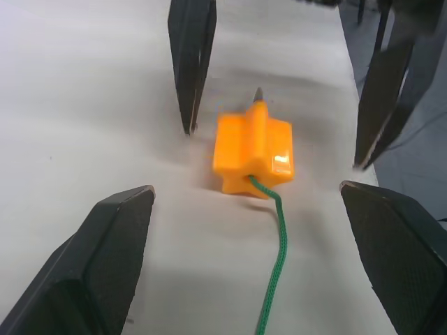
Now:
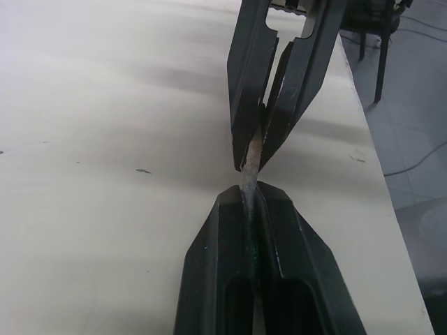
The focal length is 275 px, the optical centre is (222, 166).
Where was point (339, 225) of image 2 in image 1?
out of view
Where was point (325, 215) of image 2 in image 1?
out of view
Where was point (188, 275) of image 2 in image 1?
on the gripper
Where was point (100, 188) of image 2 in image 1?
out of view
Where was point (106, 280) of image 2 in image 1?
out of view
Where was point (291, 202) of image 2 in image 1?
on the gripper
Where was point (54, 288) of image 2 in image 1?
out of view
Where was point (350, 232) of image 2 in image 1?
out of view
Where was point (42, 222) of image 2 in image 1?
out of view
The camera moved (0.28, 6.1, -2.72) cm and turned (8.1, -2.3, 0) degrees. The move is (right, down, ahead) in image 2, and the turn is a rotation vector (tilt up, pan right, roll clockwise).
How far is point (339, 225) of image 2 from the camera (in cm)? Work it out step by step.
Same point in image 1: out of view, so can't triangulate
Depth ≈ 10.4 cm
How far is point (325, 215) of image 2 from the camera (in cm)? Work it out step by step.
Same point in image 1: out of view, so can't triangulate
Depth ≈ 10.7 cm
